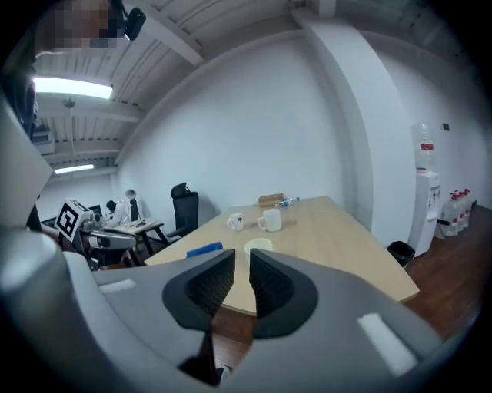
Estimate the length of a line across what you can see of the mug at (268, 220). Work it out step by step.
Real span ≈ 11.7 cm
Endpoints: (257, 220), (280, 220)
Apparent span = 280 - 257 = 23 px
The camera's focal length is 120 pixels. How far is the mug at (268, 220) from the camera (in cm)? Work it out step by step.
Depth = focal length * real span / apparent span = 120 * 11.7 / 23 = 61.0 cm
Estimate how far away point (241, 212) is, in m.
1.033
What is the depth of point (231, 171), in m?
1.209
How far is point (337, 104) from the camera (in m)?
0.703
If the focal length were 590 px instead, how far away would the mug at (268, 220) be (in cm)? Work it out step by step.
Depth = focal length * real span / apparent span = 590 * 11.7 / 23 = 300.1 cm
